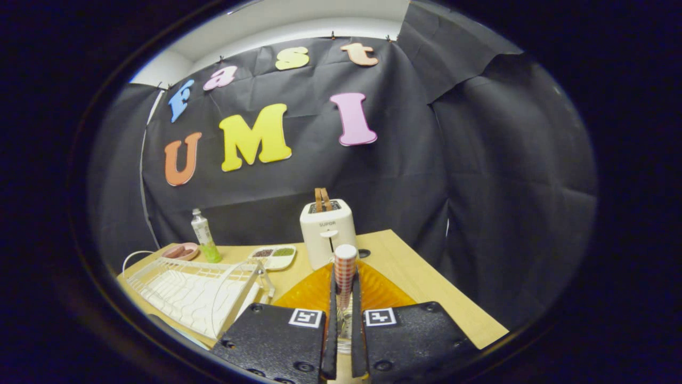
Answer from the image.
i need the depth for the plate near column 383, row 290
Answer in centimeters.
8.9
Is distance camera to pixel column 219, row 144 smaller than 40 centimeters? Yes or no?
No.
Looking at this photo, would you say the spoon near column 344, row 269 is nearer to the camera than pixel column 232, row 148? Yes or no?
Yes.
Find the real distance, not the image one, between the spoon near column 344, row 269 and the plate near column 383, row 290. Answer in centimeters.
3.0
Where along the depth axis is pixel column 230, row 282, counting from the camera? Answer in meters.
0.301
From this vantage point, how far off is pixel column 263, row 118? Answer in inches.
25.4
